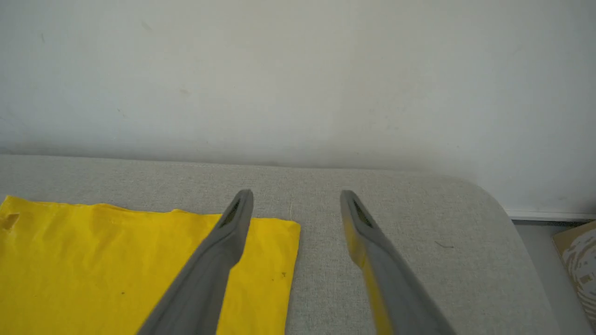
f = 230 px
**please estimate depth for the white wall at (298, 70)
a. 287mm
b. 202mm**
a. 287mm

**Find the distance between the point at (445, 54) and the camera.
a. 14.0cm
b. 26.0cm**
b. 26.0cm

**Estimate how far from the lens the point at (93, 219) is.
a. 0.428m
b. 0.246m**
b. 0.246m

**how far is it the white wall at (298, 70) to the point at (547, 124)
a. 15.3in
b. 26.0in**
a. 15.3in

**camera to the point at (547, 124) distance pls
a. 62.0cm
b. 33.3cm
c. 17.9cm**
b. 33.3cm

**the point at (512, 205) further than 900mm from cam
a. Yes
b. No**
b. No

